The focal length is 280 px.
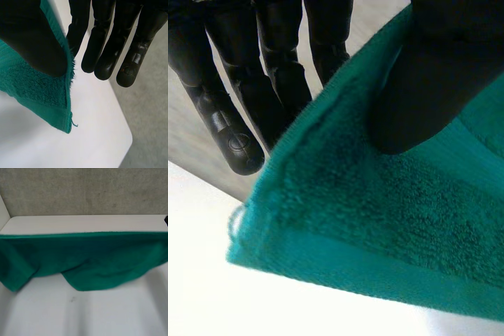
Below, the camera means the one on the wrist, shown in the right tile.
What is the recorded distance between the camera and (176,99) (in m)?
0.64

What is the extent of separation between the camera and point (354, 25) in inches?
27.76

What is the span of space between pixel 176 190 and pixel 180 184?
0.03 metres

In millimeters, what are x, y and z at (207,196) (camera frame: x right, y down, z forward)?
(-317, 70, 656)

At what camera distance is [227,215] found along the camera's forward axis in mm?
641

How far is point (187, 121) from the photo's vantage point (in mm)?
664

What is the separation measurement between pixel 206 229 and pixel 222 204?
10.6 centimetres

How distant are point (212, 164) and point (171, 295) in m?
0.33

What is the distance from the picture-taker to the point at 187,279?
515 millimetres

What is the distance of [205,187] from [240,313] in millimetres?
322

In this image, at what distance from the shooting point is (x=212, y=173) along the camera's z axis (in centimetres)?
71.8

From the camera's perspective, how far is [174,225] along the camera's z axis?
552mm

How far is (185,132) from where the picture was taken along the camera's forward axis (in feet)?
2.20

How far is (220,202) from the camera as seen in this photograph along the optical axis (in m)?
0.67

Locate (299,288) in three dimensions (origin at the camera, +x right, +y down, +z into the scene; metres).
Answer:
(-0.075, 0.250, 0.562)

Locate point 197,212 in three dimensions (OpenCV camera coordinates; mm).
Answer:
(-307, 99, 589)
